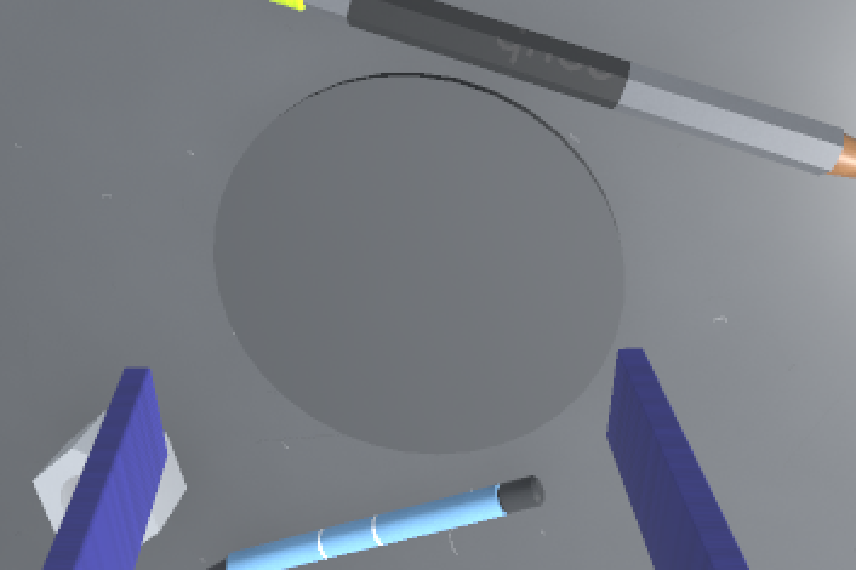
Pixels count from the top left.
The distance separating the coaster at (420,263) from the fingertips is 7 cm.
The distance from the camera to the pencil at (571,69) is 16 cm.
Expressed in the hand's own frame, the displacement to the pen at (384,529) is 0 cm to the left, 10 cm down and 6 cm forward.
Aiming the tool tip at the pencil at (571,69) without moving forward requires 4 cm to the right and 3 cm up.
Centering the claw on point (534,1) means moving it 3 cm to the right and 4 cm up.
